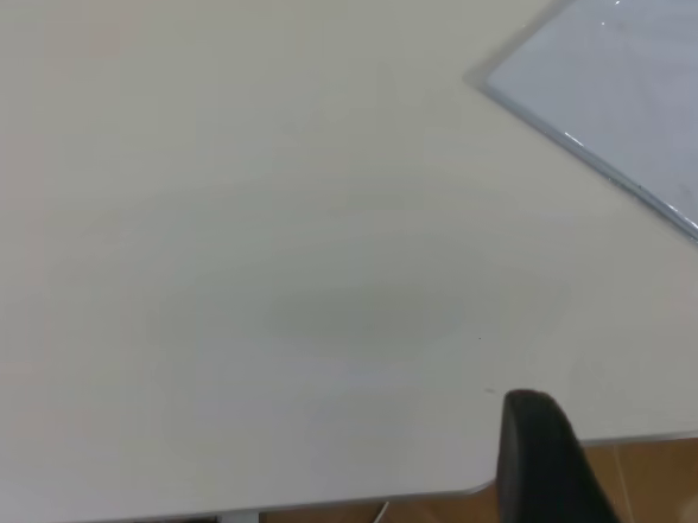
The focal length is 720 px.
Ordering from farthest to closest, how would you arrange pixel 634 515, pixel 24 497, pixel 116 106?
1. pixel 634 515
2. pixel 116 106
3. pixel 24 497

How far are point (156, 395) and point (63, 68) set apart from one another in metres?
0.302

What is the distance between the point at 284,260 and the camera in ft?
1.726

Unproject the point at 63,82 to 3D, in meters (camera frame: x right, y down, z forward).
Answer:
(-0.234, -0.147, 0.607)

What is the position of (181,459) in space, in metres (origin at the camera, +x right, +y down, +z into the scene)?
(-0.107, 0.127, 0.464)

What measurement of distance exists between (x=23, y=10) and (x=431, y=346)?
1.522 feet

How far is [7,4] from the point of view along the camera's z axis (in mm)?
649

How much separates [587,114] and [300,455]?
337mm

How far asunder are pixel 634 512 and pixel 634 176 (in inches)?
42.62

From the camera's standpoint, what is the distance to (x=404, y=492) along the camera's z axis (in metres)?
0.450

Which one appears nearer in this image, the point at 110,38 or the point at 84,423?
the point at 84,423

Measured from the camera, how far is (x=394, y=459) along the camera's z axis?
0.459 meters

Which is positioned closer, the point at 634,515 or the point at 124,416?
the point at 124,416

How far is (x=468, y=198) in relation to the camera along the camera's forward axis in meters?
0.542

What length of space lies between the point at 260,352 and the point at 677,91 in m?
0.379

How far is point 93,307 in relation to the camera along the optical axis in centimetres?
51.5

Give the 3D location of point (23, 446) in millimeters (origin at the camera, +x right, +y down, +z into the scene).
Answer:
(-209, 119, 472)

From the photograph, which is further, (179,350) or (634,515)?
(634,515)

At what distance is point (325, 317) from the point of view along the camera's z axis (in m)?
0.505

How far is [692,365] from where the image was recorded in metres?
0.478

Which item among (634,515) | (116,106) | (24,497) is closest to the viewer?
(24,497)

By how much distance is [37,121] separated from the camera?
59.0 cm

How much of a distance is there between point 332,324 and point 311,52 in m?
0.244
